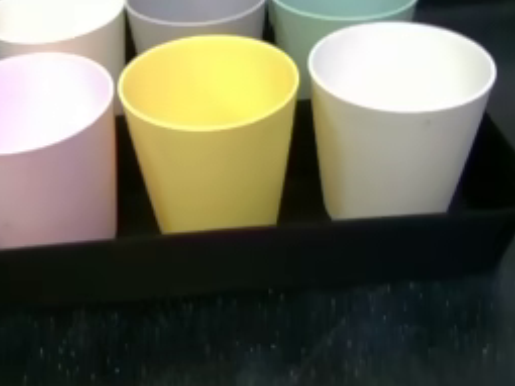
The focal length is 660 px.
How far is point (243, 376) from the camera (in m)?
0.253
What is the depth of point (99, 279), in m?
0.276
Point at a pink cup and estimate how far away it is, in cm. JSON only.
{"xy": [23, 116], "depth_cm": 30.2}
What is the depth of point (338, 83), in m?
0.296
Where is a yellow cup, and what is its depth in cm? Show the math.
Position in the image: (211, 85)
Edges: (204, 37), (222, 227)
Size in the image = √((222 − 204)² + (227 − 37)²) = 191 px
Physical size ≈ 8.6 cm
Depth = focal length × physical size / size in the image = 660 × 8.6 / 191 = 29.7 cm
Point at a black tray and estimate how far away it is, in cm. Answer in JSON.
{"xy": [305, 251], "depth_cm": 27.3}
